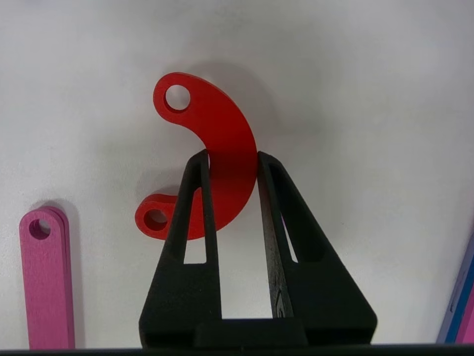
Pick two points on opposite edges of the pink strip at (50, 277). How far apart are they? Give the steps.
True span ≈ 2.0 cm
Edge pixels: (23, 279), (70, 276)
Span in pixels = √((70 - 23)² + (279 - 276)²) = 47 px
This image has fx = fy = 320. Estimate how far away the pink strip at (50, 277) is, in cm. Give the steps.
Depth = focal length × true span / span in pixels = 320 × 2.0 / 47 = 13.6 cm
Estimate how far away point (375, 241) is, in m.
0.143
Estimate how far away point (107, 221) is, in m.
0.141
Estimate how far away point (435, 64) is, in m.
0.132
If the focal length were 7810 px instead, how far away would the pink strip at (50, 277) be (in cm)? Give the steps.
Depth = focal length × true span / span in pixels = 7810 × 2.0 / 47 = 332.3 cm
